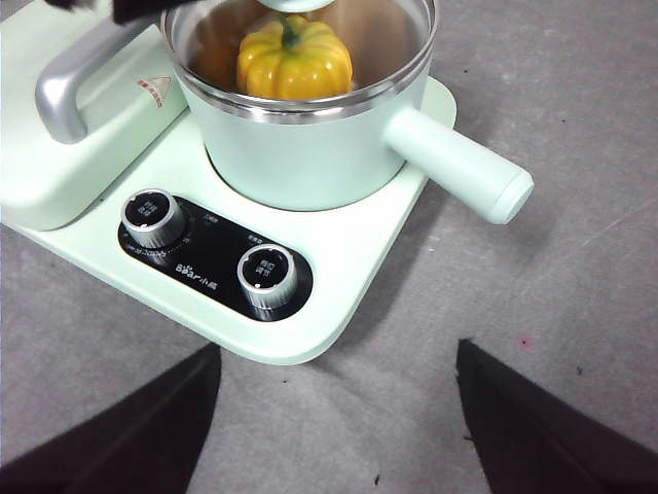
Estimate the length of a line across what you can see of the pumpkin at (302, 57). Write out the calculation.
Actual span ≈ 7.6 cm
Edges: (238, 57), (350, 57)
Span in pixels = 350 - 238 = 112 px
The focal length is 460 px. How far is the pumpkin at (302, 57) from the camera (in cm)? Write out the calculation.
Distance from the camera = focal length × actual span / span in pixels = 460 × 7.6 / 112 = 31.2 cm
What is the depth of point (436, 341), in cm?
31.7
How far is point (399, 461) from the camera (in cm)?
27.9
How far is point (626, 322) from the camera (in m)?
0.321
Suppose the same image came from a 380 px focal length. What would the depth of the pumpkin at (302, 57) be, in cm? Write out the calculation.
Distance from the camera = focal length × actual span / span in pixels = 380 × 7.6 / 112 = 25.8 cm
